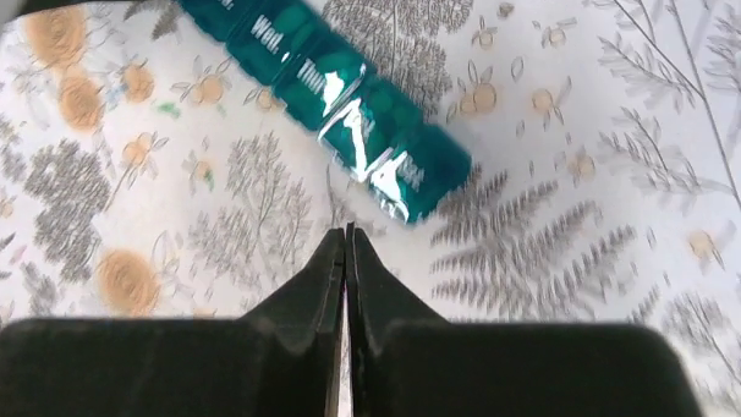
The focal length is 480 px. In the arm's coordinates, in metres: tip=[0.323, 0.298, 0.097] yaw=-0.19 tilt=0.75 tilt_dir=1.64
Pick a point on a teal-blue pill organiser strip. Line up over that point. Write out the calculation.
Teal-blue pill organiser strip: at (376, 131)
Spot straight below the gripper: (379, 201)
Offset right in the picture ~ -0.003 m
Offset up in the picture ~ 0.029 m
Picture right, in the arm's axes = (cos(yaw), sin(yaw)) = (cos(-0.19), sin(-0.19)) = (0.982, -0.189)
Picture up, in the arm's axes = (-sin(yaw), cos(yaw)) = (0.189, 0.982)
Move = offset right * picture right + offset up * picture up = -0.003 * (0.982, -0.189) + 0.029 * (0.189, 0.982) = (0.003, 0.029) m
New position = tip + move = (0.323, 0.298) + (0.003, 0.029) = (0.326, 0.327) m
Length of the move = sqrt(0.003**2 + 0.029**2) = 0.029 m
Already lined up (within 0.02 m)? 0.029 >= 0.02, so no
